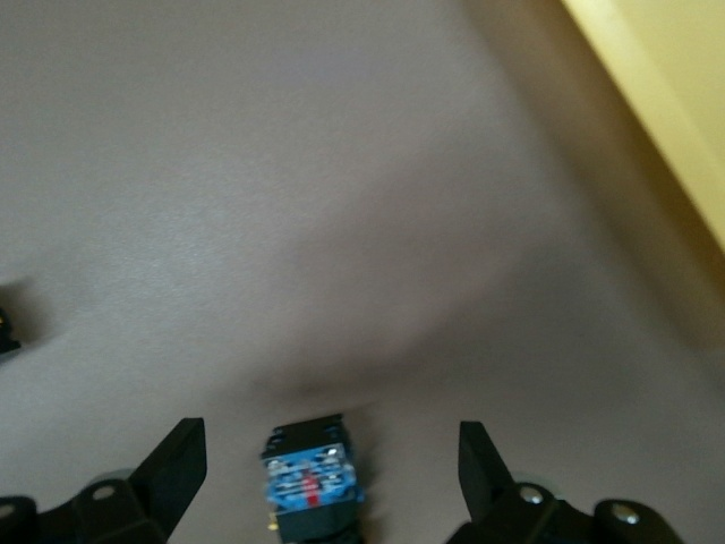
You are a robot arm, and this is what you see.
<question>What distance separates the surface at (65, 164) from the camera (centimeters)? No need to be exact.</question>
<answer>About 19 cm.</answer>
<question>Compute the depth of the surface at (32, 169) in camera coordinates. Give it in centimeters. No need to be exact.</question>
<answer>About 19 cm.</answer>
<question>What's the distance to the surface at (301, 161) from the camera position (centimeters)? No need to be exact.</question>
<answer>About 19 cm.</answer>
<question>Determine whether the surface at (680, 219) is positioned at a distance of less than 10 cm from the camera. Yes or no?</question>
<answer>No.</answer>
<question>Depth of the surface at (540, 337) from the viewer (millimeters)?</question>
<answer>About 196 mm.</answer>
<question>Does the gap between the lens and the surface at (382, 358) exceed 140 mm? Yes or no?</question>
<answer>Yes.</answer>
